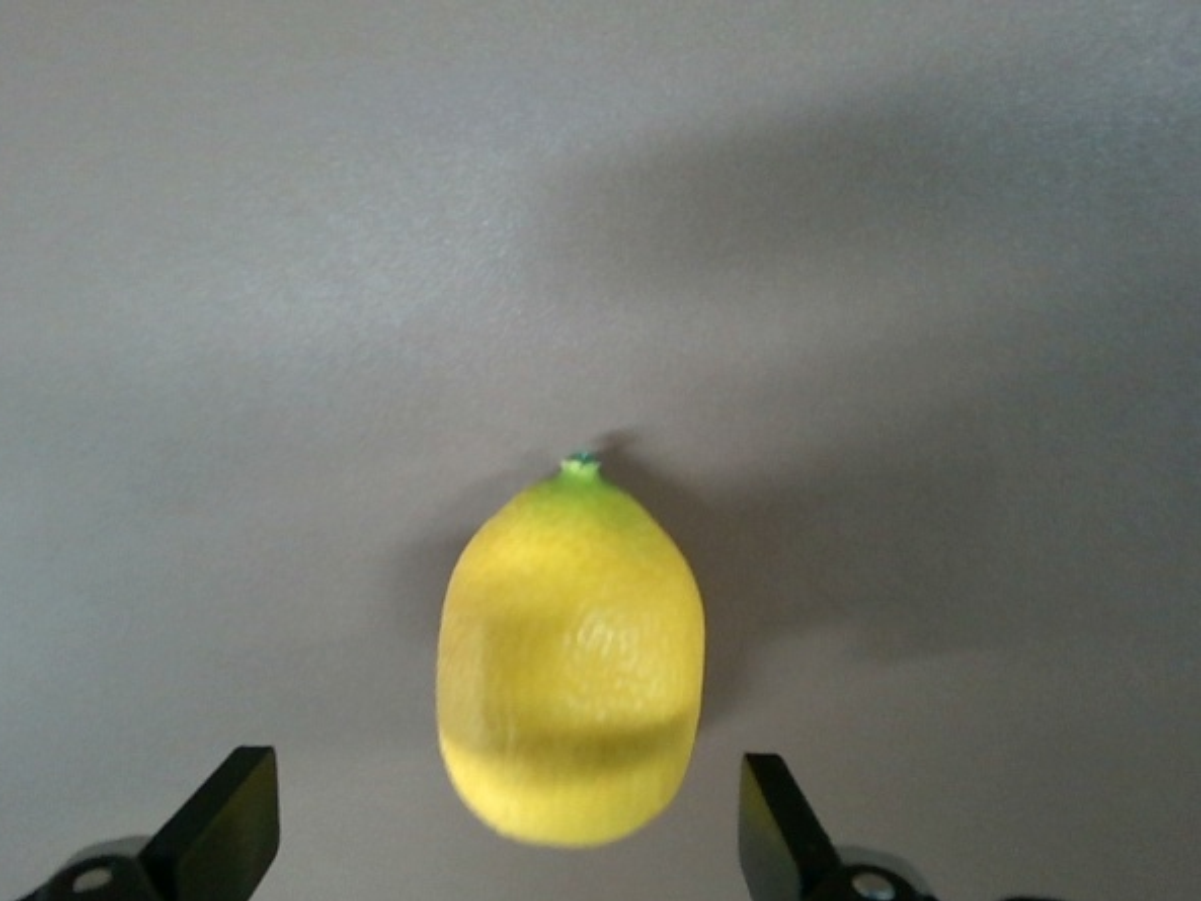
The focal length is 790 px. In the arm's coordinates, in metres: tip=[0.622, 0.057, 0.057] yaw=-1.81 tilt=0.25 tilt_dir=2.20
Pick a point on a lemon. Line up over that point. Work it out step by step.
Lemon: pixel (574, 626)
Going straight down, the gripper lands at: (515, 776)
Offset right in the picture ~ 0.012 m
Offset up in the picture ~ 0.034 m
Picture right, in the arm's axes = (cos(yaw), sin(yaw)) = (cos(-1.81), sin(-1.81)) = (-0.237, -0.972)
Picture up, in the arm's axes = (-sin(yaw), cos(yaw)) = (0.972, -0.237)
Move = offset right * picture right + offset up * picture up = 0.012 * (-0.237, -0.972) + 0.034 * (0.972, -0.237) = (0.030, -0.020) m
Target = tip + move = (0.622, 0.057) + (0.030, -0.020) = (0.652, 0.037) m
Length of the move = sqrt(0.030**2 + (-0.020)**2) = 0.036 m
Lined up already (within 0.02 m)? 0.036 >= 0.02, so no
